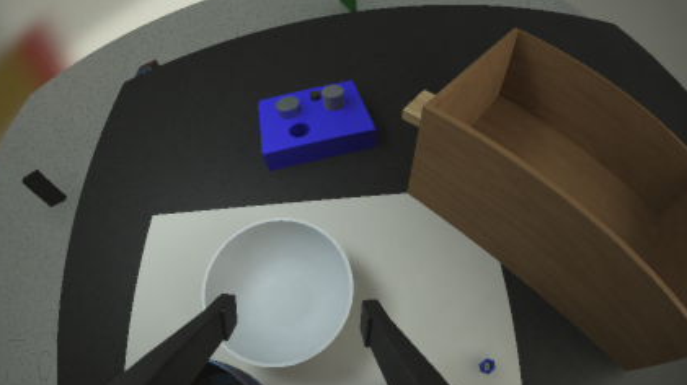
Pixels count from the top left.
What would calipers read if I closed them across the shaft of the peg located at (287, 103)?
30 mm
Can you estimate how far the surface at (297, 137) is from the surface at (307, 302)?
184 mm
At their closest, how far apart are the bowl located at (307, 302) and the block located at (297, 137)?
96 mm
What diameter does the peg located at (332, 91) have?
27 mm
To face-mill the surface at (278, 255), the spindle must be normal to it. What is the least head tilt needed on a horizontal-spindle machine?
49°
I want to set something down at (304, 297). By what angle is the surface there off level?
1°
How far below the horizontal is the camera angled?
56°
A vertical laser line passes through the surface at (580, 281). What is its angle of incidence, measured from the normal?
90°
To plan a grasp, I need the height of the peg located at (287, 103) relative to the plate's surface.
13 mm
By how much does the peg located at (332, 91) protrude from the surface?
22 mm
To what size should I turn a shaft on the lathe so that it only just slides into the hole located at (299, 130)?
25 mm
